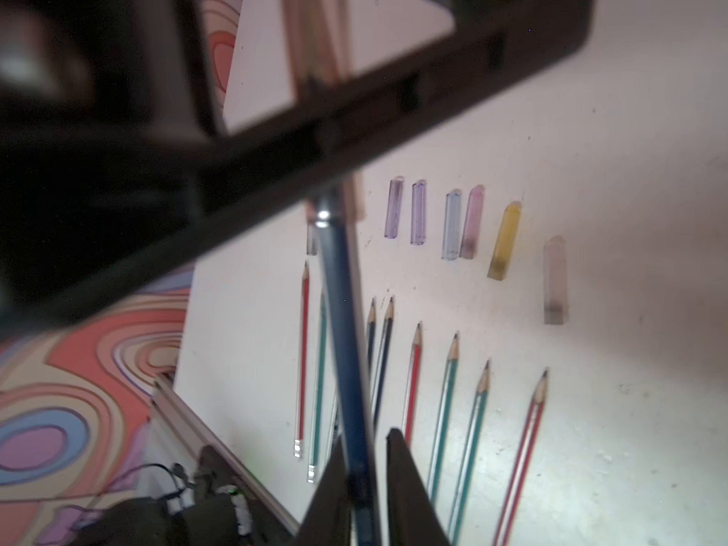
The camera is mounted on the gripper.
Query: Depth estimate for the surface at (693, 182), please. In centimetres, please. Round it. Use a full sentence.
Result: Along the camera's viewing axis, the surface at (693, 182) is 16 centimetres out.
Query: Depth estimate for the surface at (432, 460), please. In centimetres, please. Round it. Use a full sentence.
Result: Looking through the camera, the surface at (432, 460) is about 22 centimetres away.
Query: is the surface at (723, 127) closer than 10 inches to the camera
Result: Yes
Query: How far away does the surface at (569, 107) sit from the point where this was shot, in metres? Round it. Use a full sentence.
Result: From the lens, the surface at (569, 107) is about 0.20 metres away.
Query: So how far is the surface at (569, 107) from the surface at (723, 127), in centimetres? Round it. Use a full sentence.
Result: The surface at (569, 107) and the surface at (723, 127) are 8 centimetres apart.
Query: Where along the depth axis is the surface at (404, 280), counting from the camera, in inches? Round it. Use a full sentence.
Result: The surface at (404, 280) has a depth from the camera of 10 inches.
